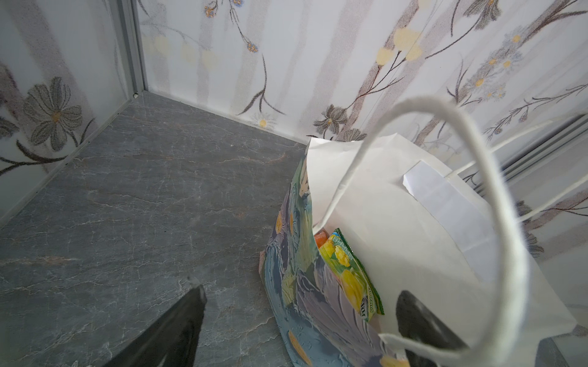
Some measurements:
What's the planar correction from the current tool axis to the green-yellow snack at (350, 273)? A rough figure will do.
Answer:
right: 7 cm; down: 16 cm
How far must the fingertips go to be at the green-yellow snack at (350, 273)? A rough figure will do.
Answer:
23 cm
